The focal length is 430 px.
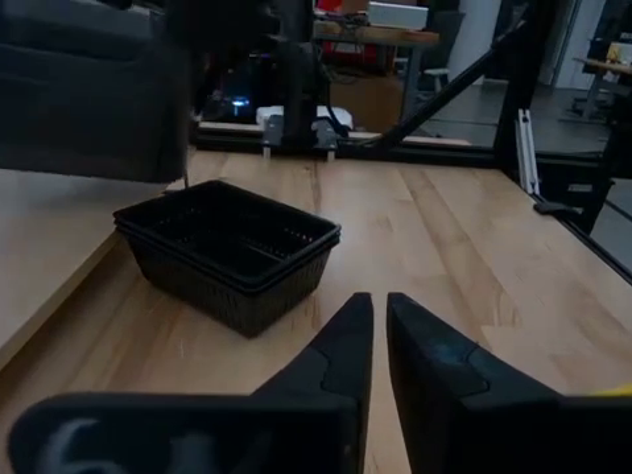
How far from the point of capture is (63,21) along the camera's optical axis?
13.77 inches

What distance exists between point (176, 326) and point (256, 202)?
5.25 inches

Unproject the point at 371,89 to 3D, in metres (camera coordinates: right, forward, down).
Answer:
(0.339, 2.566, -0.891)

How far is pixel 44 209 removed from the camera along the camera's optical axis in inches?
17.06

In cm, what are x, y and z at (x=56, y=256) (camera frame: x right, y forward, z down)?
(-21.0, 36.1, 1.6)

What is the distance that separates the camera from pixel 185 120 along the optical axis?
1.367 ft

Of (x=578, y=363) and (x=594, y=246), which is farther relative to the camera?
(x=594, y=246)

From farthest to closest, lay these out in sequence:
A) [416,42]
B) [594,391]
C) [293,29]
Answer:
1. [416,42]
2. [293,29]
3. [594,391]

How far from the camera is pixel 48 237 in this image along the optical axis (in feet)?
1.274

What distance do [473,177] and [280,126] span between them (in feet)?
1.109

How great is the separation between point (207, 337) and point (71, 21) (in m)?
0.270

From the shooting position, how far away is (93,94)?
1.238ft

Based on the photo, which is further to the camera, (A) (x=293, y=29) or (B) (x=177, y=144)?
(A) (x=293, y=29)

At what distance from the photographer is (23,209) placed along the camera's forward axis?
431 mm

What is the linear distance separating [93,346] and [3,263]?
0.106 m

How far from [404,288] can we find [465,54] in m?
4.490

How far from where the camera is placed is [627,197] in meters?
3.066

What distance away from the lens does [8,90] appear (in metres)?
0.369

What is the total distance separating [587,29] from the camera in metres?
4.378

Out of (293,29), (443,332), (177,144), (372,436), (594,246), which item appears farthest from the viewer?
(293,29)

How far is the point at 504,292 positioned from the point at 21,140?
1.522 feet

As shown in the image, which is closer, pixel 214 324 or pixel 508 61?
pixel 214 324

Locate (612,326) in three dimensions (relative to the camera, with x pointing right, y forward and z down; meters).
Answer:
(0.268, 0.363, 0.081)
